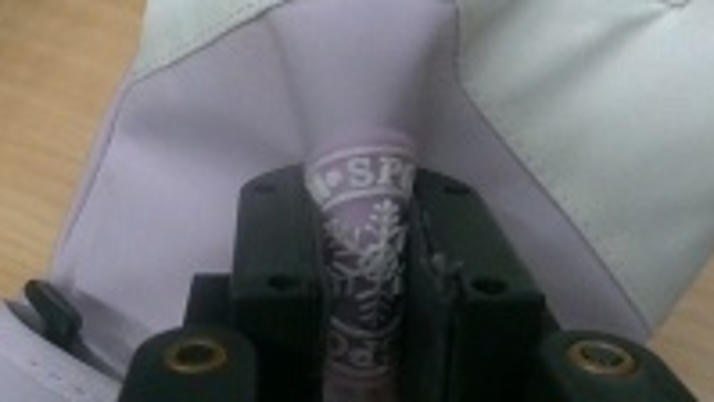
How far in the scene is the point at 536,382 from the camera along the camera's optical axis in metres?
0.073

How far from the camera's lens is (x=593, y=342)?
0.244ft

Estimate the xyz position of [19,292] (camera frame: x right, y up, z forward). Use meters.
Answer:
(-0.119, -0.032, 0.263)

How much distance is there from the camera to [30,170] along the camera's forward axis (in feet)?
0.943

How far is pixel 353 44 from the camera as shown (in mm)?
88

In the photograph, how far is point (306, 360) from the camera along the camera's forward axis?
0.073 metres

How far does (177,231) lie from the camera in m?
0.122

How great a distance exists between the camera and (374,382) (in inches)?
3.55

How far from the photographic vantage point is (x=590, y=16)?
10.0cm

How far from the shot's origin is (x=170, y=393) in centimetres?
6.2
